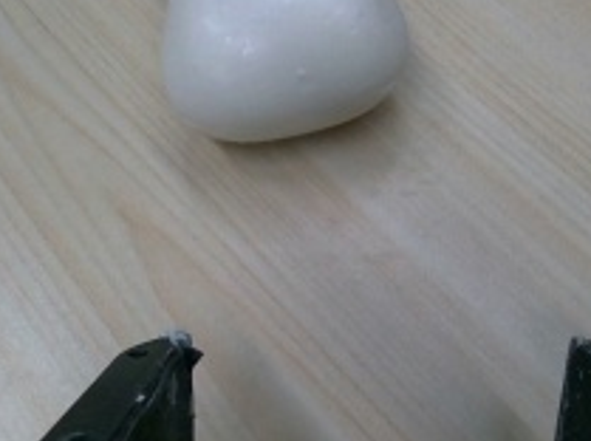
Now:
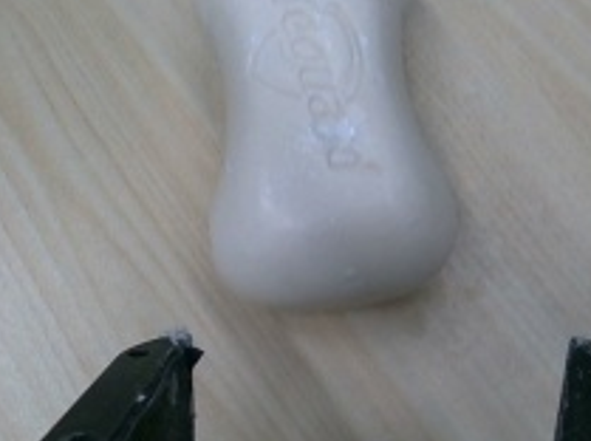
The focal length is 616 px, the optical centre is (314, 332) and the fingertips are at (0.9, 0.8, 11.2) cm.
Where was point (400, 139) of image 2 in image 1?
out of view
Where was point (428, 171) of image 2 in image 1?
out of view
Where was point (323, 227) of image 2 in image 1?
[266, 28]
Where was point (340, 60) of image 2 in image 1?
out of view
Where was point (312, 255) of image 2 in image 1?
[259, 60]
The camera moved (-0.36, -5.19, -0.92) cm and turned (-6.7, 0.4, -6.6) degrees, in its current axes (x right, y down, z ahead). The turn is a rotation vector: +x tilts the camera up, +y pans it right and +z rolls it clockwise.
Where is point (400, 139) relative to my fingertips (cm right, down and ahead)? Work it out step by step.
Same point in image 1: out of view, so can't triangulate
Depth ≈ 12.0 cm
Right of the camera = (x - centre x) × depth / focal length = (400 - 314) × 12.0 / 616 = 1.7 cm
Down from the camera = (y - centre y) × depth / focal length = (139 - 332) × 12.0 / 616 = -3.8 cm
Offset = (right, down, depth) - fingertips = (1.7, -3.8, 12.0) - (0.9, 0.8, 11.2) = (0.8, -4.6, 0.8) cm
Would the fingertips close on that exact spot? no
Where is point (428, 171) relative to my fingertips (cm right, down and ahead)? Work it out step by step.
Same point in image 1: out of view, so can't triangulate
Depth ≈ 12.2 cm
Right of the camera = (x - centre x) × depth / focal length = (428 - 314) × 12.2 / 616 = 2.3 cm
Down from the camera = (y - centre y) × depth / focal length = (171 - 332) × 12.2 / 616 = -3.2 cm
Offset = (right, down, depth) - fingertips = (2.3, -3.2, 12.2) - (0.9, 0.8, 11.2) = (1.4, -4.0, 1.0) cm
Would the fingertips close on that exact spot? no
